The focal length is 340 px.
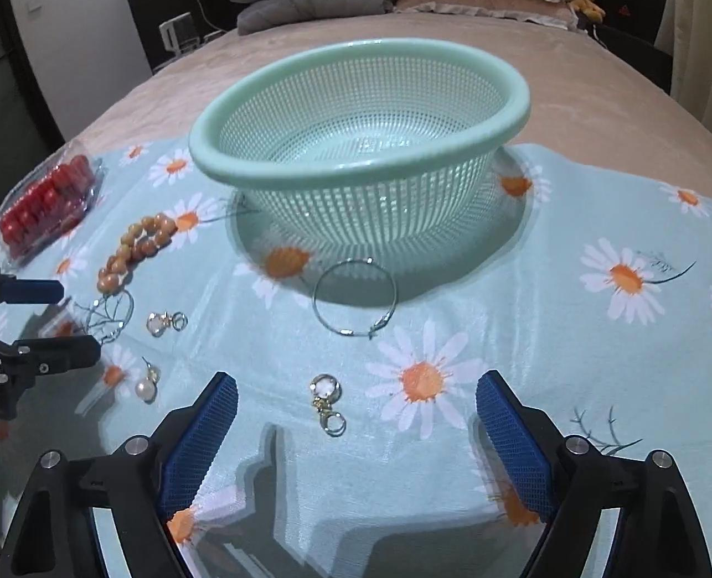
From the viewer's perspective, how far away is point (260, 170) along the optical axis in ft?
0.420

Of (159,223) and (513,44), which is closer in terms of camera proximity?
(159,223)

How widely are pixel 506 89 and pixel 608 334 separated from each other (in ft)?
0.475

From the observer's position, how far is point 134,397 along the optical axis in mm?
155

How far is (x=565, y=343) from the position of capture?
140 millimetres

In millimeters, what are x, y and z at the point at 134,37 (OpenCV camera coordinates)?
(-1434, -1631, 1397)

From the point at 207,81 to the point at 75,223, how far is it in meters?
0.415

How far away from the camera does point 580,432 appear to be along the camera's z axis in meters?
0.116

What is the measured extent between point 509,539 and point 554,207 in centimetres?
18.9

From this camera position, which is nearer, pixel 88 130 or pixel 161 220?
pixel 161 220

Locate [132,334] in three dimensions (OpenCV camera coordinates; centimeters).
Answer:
(-14.1, 2.9, 18.1)

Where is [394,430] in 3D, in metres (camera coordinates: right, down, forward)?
(0.016, 0.060, 0.136)

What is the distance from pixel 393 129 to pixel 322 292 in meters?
0.172

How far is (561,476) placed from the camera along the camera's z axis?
0.201 feet

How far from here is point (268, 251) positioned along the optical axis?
0.671ft

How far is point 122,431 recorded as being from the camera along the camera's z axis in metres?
0.141

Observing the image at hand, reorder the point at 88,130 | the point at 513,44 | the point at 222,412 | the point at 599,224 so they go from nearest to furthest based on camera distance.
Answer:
the point at 222,412
the point at 599,224
the point at 513,44
the point at 88,130

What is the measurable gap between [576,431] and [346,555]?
0.109 meters

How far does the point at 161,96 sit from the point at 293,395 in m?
0.731

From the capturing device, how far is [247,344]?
16.9 cm

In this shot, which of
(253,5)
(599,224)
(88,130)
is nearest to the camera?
(599,224)

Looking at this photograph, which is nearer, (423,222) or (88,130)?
(423,222)

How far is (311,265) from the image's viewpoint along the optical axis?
0.193 metres
